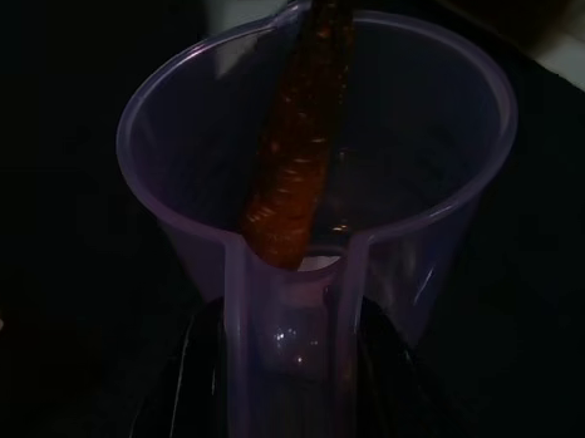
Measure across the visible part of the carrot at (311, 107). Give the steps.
Actual size ≈ 1.6 cm
Edge pixels: (274, 97), (340, 116)
Apparent size = √((340 - 274)² + (116 - 97)²) = 69 px
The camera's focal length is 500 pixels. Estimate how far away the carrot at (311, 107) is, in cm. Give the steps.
Depth = focal length · actual size / apparent size = 500 · 1.6 / 69 = 11.6 cm
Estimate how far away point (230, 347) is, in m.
0.085
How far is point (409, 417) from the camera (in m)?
0.069
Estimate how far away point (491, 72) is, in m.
0.123
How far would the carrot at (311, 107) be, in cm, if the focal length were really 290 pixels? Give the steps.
Depth = focal length · actual size / apparent size = 290 · 1.6 / 69 = 6.7 cm
